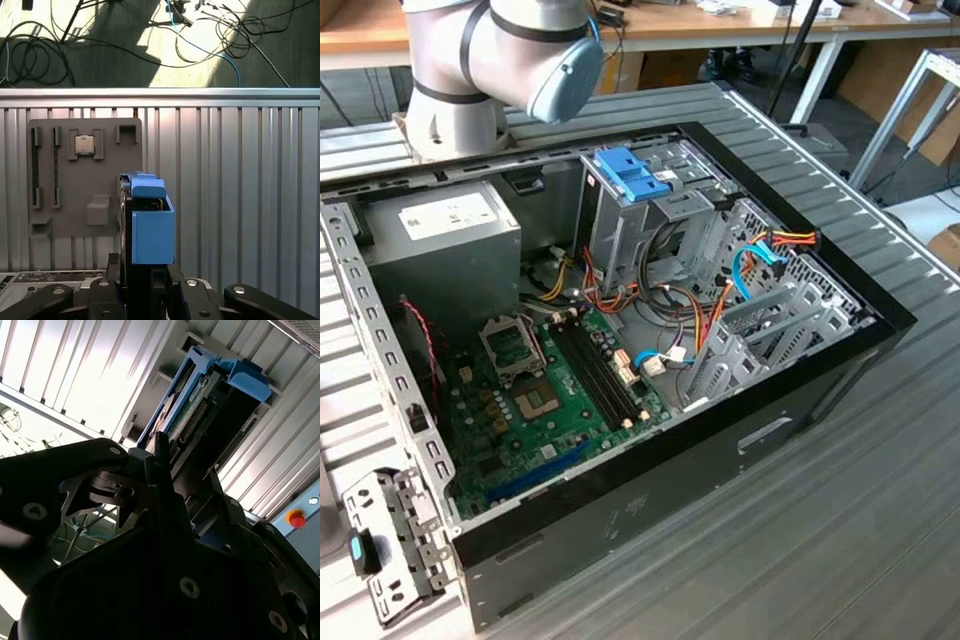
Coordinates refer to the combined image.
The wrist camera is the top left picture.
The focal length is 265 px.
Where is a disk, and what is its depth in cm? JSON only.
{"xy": [152, 229], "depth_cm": 11.7}
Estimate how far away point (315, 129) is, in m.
0.507
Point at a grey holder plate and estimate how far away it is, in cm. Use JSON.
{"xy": [65, 199], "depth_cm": 48.5}
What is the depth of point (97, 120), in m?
0.481
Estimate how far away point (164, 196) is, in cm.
12.4
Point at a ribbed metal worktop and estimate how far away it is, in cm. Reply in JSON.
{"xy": [248, 199], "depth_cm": 50.5}
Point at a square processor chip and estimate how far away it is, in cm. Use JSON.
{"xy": [84, 144], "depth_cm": 47.1}
